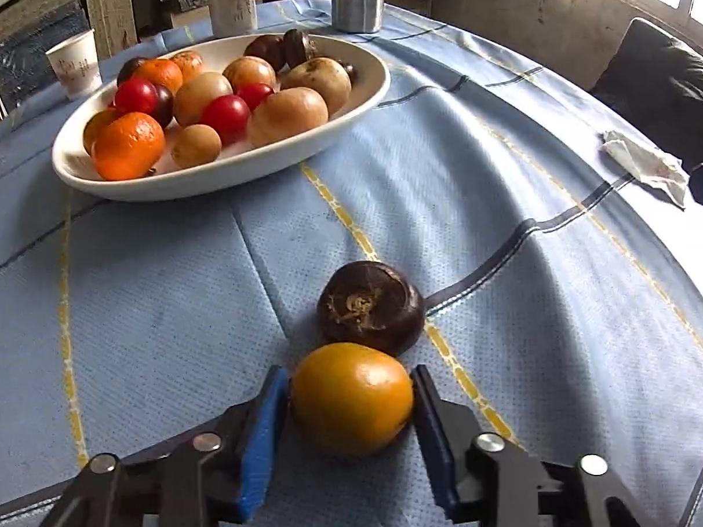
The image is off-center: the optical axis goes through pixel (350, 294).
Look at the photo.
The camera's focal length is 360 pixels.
What are the camera-frame x, y, z coordinates of the metal bottle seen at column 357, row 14, in cm? The axes are x forward, y left, z up.
36.6, -1.3, 35.7
Report x, y, z in cm for the paper cup, relative to the camera, with axes x forward, y left, z up.
28.2, 33.0, 27.4
